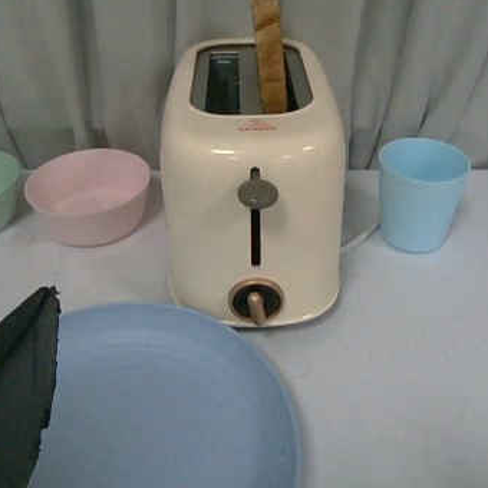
Query: Suppose the planner mirrors the frame horizontally. Which side, left or right, holds the blue cup seen at (409, 190)?
A) left
B) right
Result: A)
Query: With the camera held level facing south, which way from centre lies the pink bowl seen at (86, 194), west or east?
A) west
B) east
Result: B)
Query: Supposing the image were spun a quarter turn four times, would the toaster seen at (253, 180) lie to the left or right of the blue cup seen at (409, 190)?
A) left
B) right
Result: A)
